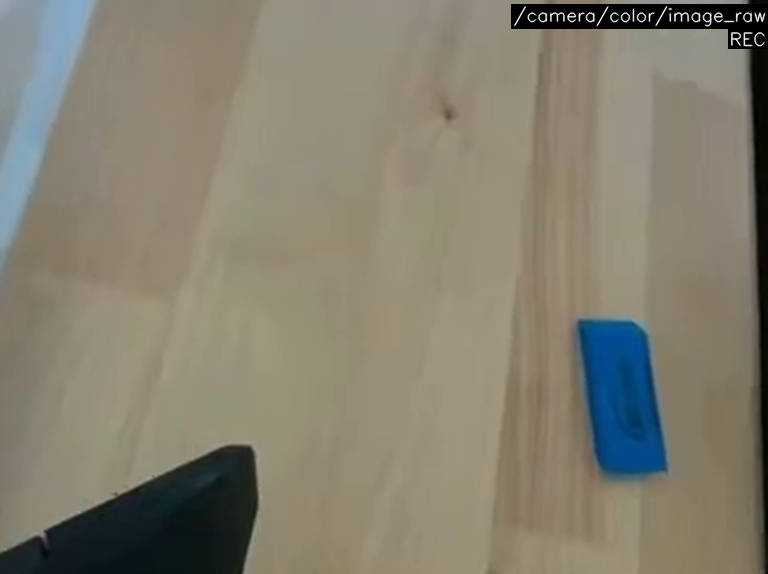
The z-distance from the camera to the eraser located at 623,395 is 230 millimetres.
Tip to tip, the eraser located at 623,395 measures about 50 millimetres.
